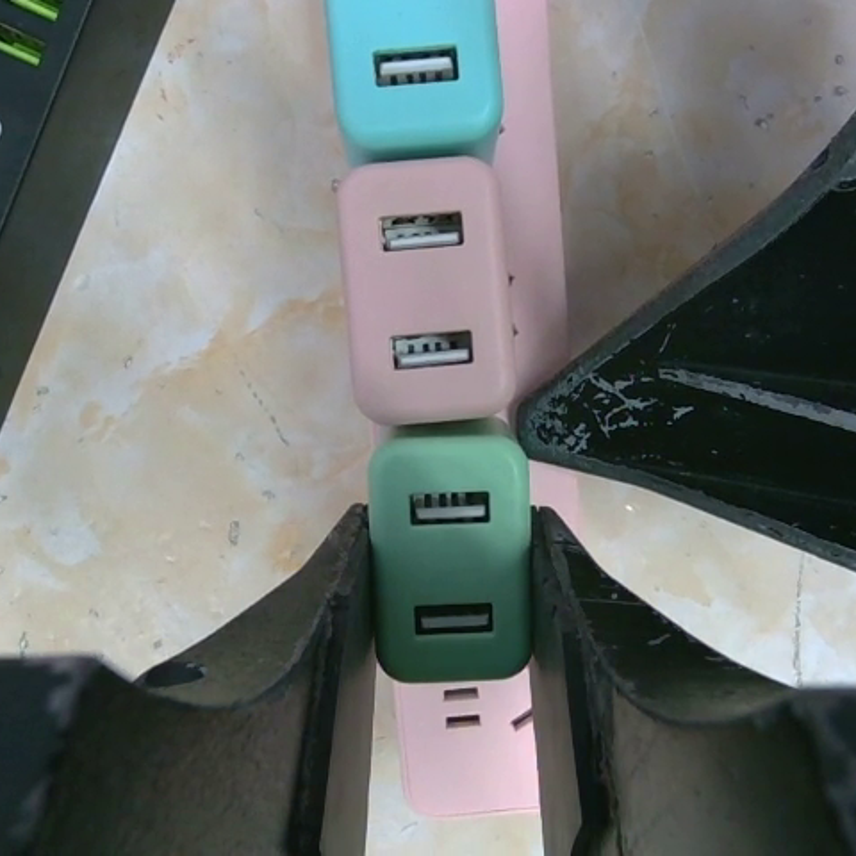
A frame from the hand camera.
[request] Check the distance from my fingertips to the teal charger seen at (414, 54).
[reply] 8.3 centimeters
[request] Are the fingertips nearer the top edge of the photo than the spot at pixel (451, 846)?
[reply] yes
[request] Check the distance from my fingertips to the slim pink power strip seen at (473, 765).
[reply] 5.9 centimeters
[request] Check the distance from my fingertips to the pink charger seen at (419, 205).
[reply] 6.3 centimeters
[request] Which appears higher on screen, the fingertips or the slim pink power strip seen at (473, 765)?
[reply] the fingertips
